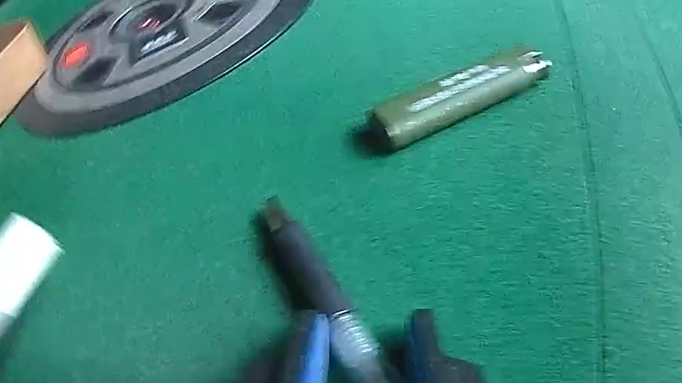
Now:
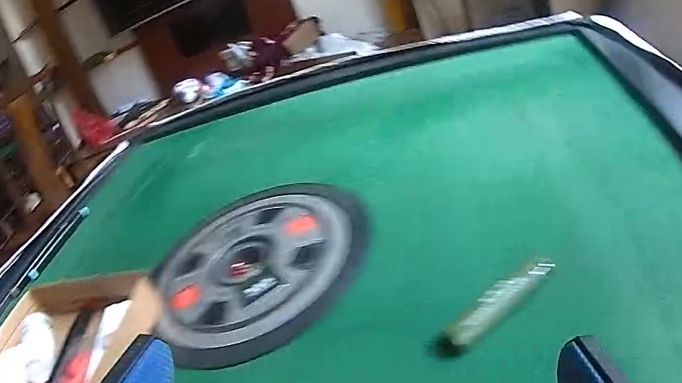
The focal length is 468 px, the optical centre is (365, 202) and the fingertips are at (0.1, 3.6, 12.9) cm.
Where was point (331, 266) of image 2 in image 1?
[247, 23]
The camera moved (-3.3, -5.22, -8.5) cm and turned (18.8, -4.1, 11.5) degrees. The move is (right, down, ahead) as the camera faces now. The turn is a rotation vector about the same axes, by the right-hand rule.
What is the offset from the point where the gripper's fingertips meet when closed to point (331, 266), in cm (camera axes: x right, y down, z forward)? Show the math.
Match in image 1: (247, 23)
Lens distortion: too large to triangulate
Depth ≈ 35.7 cm
Right of the camera = (x − centre x) × depth ÷ focal length = (331 − 365) × 35.7 ÷ 468 = -2.6 cm
Down from the camera = (y − centre y) × depth ÷ focal length = (266 − 202) × 35.7 ÷ 468 = 4.9 cm
Offset = (right, down, depth) − fingertips = (-2.6, 4.9, 35.7) − (0.1, 3.6, 12.9) = (-2.7, 1.3, 22.8) cm
Is that point where the fingertips would close? no
